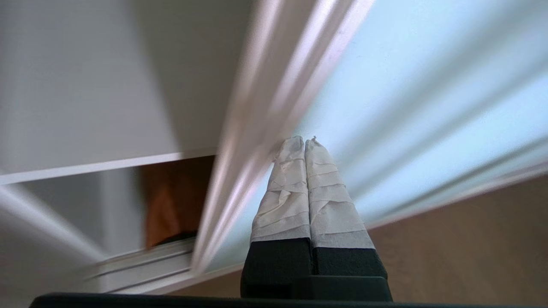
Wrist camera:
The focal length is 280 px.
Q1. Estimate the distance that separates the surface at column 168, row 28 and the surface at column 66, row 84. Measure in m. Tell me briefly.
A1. roughly 0.165 metres

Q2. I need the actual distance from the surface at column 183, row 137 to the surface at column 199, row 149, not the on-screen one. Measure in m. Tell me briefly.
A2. About 0.025 metres apart.

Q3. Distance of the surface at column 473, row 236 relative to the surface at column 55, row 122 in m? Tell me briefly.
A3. approx 1.345 metres

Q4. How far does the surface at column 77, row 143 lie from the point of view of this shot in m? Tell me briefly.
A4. About 0.305 metres.

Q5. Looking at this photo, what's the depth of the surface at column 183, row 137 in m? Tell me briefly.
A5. Roughly 0.348 metres.

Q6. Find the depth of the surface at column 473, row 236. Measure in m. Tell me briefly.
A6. 1.090 metres.

